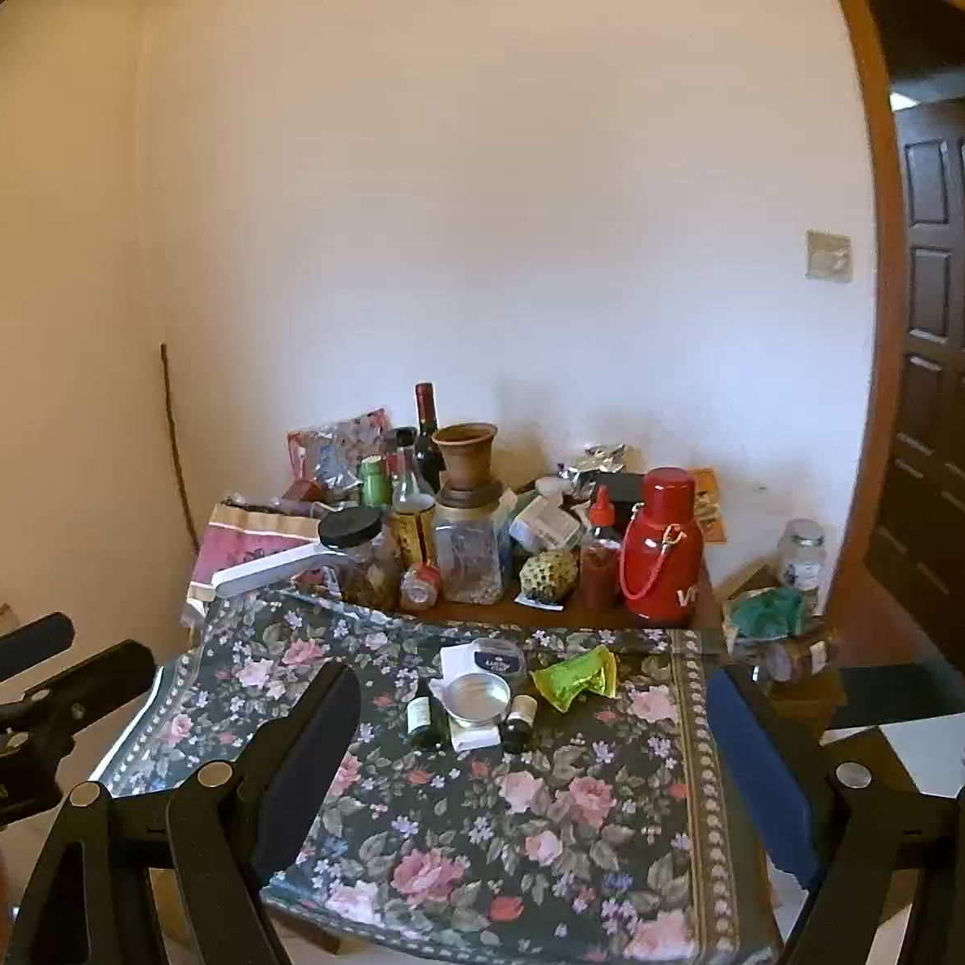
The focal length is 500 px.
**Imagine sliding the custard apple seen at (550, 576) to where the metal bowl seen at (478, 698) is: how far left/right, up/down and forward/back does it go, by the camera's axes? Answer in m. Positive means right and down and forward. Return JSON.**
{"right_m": -0.083, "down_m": 0.119, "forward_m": -0.162}

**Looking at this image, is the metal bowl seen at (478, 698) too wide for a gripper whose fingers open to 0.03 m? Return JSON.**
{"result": true}

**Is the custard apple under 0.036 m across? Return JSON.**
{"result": false}

